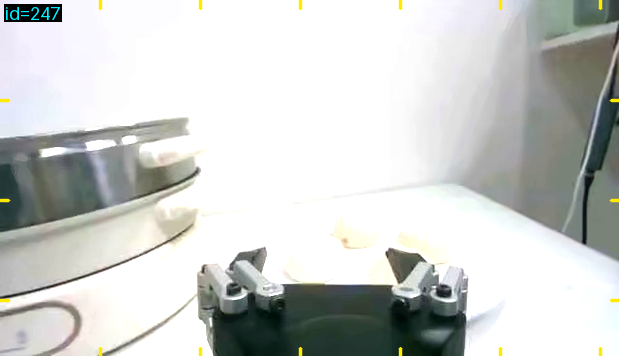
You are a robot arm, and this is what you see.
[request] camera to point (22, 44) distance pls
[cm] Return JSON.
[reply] {"answer_cm": 58.5}
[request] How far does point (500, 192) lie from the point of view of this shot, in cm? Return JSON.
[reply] {"answer_cm": 77.2}
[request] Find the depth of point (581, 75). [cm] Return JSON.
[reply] {"answer_cm": 72.6}
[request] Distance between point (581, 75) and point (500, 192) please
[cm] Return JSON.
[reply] {"answer_cm": 31.4}
